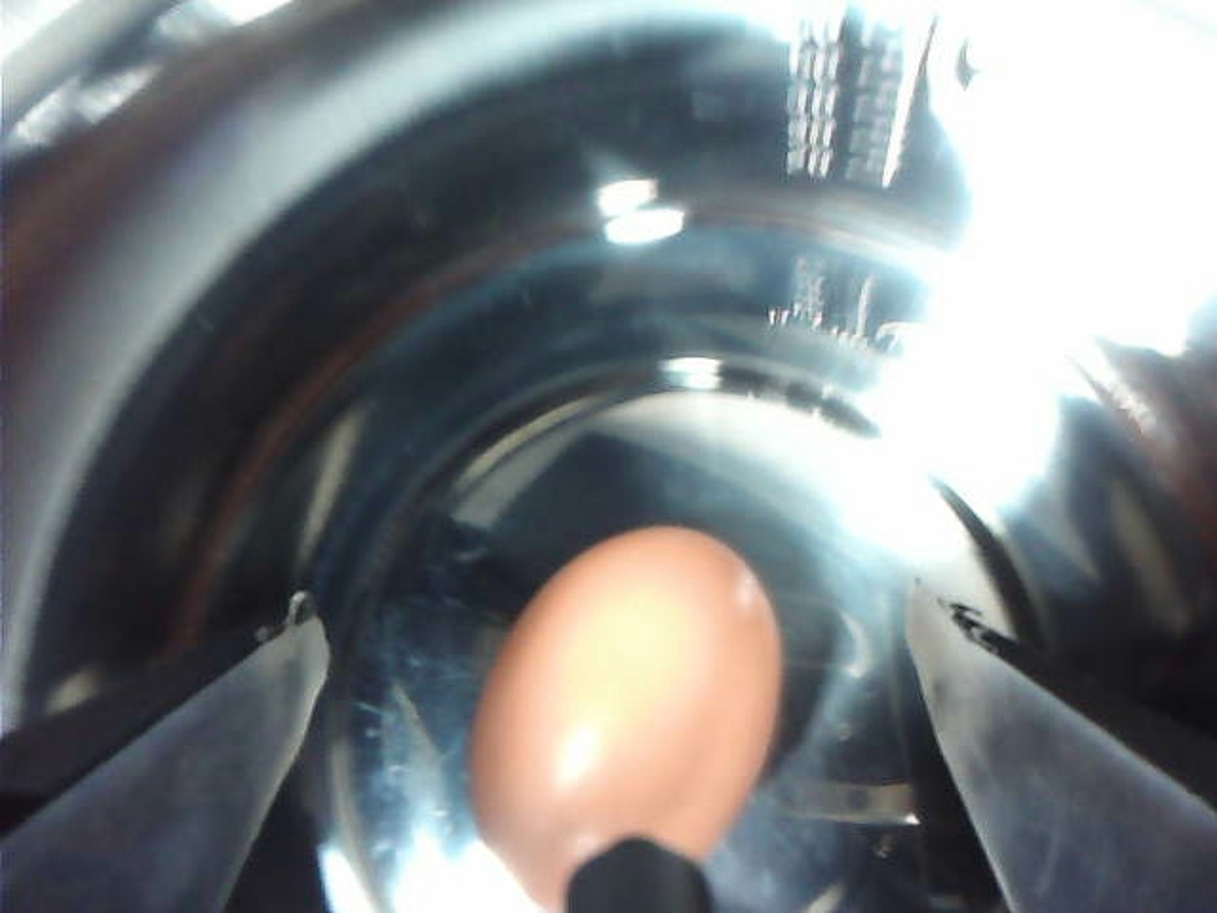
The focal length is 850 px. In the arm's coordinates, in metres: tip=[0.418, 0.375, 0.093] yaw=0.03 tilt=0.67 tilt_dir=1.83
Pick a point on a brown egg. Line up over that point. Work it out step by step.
Brown egg: pixel (626, 704)
Going straight down, the gripper lands at: (623, 619)
Gap right in the image ≈ 0.003 m
Gap up in the image ≈ -0.013 m
Image right, in the arm's axes = (cos(yaw), sin(yaw)) = (cos(0.03), sin(0.03)) = (1.000, 0.030)
Image up, in the arm's axes = (-sin(yaw), cos(yaw)) = (-0.030, 1.000)
Move = gap right × image right + gap up × image up = 0.003 × (1.000, 0.030) + (-0.013) × (-0.030, 1.000) = (0.003, -0.013) m
Goal = tip + move = (0.418, 0.375) + (0.003, -0.013) = (0.421, 0.362) m
Length of the move = √(0.003² + (-0.013)²) = 0.013 m
Lined up before the move (within 0.02 m)? 0.013 < 0.02, so yes
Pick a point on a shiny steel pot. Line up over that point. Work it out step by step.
Shiny steel pot: pixel (476, 286)
Going straight down, the gripper lands at: (623, 619)
Gap right in the image ≈ -0.030 m
Gap up in the image ≈ 0.063 m
Image right, in the arm's axes = (cos(yaw), sin(yaw)) = (cos(0.03), sin(0.03)) = (1.000, 0.030)
Image up, in the arm's axes = (-sin(yaw), cos(yaw)) = (-0.030, 1.000)
Move = gap right × image right + gap up × image up = -0.030 × (1.000, 0.030) + 0.063 × (-0.030, 1.000) = (-0.032, 0.062) m
Goal = tip + move = (0.418, 0.375) + (-0.032, 0.062) = (0.386, 0.437) m
Length of the move = √((-0.032)² + 0.062²) = 0.070 m
Lined up before the move (within 0.02 m)? 0.070 ≥ 0.02, so no
